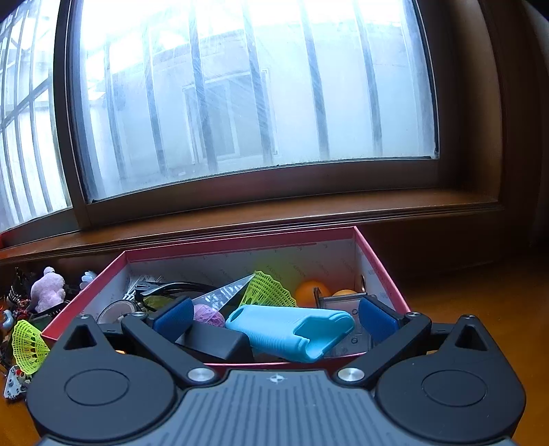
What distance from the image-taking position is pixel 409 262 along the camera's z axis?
296mm

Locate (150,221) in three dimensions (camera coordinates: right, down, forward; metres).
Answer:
(-0.204, -0.029, 0.374)

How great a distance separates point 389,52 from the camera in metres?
0.391

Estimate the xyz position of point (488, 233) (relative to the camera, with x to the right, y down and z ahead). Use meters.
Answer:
(0.302, -0.009, 0.274)

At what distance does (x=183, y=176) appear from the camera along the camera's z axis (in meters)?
0.524

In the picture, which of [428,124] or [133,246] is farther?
[428,124]

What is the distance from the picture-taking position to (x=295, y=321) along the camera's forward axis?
124 mm

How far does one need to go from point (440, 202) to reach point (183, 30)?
23.16 inches

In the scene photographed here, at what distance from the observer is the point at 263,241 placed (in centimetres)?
26.9

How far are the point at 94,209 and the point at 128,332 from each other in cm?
45.6

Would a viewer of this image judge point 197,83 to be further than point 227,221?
Yes

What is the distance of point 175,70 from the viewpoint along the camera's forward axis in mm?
426

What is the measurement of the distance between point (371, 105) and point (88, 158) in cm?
58.4

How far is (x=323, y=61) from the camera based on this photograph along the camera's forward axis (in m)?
0.415

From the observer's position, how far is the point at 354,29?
0.377 metres

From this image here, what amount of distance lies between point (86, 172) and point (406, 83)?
681mm

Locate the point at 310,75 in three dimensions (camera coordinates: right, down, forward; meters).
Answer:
(0.065, -0.325, 0.431)

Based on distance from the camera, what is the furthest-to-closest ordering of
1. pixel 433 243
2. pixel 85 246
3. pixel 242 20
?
pixel 242 20 → pixel 85 246 → pixel 433 243

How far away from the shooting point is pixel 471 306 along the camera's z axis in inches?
9.11

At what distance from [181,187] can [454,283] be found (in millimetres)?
426

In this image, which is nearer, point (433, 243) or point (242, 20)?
point (433, 243)

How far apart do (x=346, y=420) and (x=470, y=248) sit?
0.355 m

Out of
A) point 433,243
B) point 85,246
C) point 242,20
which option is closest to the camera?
point 433,243
